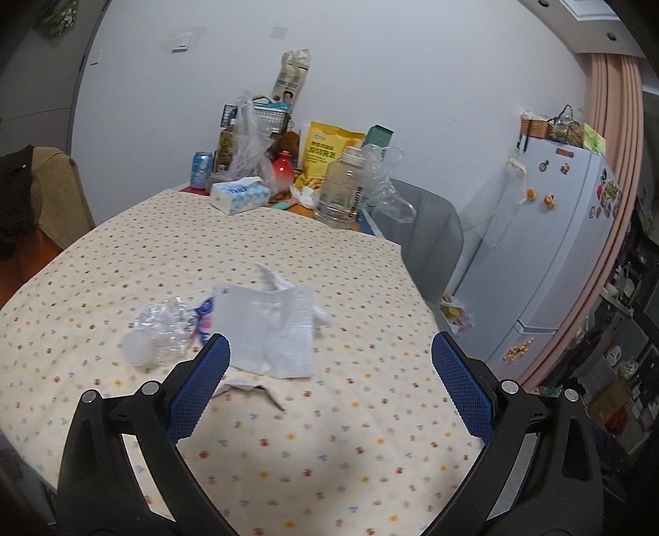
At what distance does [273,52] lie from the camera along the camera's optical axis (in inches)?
31.23

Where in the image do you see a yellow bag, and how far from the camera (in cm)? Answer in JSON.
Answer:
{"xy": [325, 155], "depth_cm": 82.8}

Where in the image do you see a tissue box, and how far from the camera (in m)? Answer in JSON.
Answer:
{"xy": [240, 196], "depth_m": 0.564}

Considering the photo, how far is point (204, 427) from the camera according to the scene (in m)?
0.17

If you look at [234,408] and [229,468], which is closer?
[229,468]

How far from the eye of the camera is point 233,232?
501 millimetres

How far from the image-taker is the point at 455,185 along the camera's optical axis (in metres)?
1.11

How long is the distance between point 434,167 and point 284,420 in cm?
119.1

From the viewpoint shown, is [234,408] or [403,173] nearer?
[234,408]

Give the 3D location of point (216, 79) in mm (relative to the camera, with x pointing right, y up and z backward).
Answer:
(-510, 832, -829)

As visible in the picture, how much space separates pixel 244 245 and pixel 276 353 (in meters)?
0.29

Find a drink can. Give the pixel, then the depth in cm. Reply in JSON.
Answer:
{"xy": [202, 169], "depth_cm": 65.2}

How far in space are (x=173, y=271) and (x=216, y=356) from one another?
0.30 metres

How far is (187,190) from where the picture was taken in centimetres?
65.6

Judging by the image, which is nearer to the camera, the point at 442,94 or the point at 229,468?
the point at 229,468

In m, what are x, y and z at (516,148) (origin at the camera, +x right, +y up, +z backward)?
(0.990, 0.611, -0.961)

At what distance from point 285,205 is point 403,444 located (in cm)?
66.4

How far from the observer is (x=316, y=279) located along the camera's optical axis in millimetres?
435

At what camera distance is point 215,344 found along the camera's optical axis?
0.315 ft

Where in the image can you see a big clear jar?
(344, 190)

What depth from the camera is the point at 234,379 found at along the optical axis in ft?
0.74
